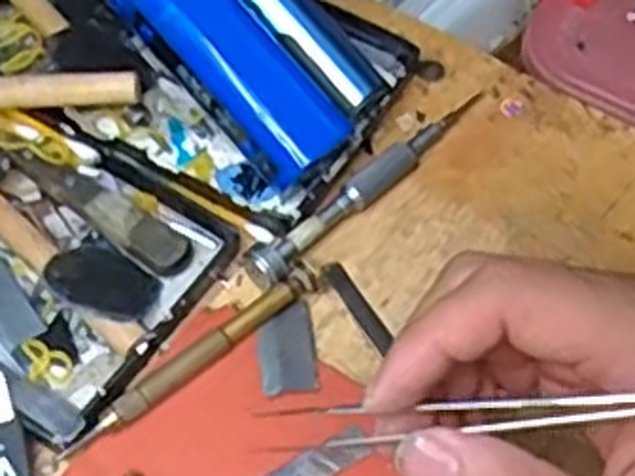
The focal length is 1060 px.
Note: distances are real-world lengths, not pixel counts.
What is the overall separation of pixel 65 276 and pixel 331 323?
0.094 meters

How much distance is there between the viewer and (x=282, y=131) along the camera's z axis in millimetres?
382

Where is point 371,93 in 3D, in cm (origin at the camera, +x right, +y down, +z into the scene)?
(2.1, -5.6, 40.6)

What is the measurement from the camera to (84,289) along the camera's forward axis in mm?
366

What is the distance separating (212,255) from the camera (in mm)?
389

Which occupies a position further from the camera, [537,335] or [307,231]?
[307,231]

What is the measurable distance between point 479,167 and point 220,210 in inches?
4.08

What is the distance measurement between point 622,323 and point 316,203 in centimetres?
16.2

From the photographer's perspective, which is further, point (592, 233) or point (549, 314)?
point (592, 233)

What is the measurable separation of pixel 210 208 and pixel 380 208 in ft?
0.213

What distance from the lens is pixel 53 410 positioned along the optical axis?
1.129 ft

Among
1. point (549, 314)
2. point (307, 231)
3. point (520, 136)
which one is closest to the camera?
point (549, 314)

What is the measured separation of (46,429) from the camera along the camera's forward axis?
340mm

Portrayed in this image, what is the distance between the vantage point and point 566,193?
0.412 m

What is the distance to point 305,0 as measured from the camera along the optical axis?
412mm

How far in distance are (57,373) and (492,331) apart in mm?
167

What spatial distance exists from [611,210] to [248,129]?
0.144m

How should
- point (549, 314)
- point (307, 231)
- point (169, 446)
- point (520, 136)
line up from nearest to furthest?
point (549, 314) < point (169, 446) < point (307, 231) < point (520, 136)

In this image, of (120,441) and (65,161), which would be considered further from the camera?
(65,161)

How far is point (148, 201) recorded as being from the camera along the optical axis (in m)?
0.396

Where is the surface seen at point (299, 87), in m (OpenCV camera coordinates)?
(-0.007, -0.055, 0.388)

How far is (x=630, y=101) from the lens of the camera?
1.561ft

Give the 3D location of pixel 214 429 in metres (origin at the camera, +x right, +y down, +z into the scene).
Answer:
(-0.033, 0.062, 0.352)
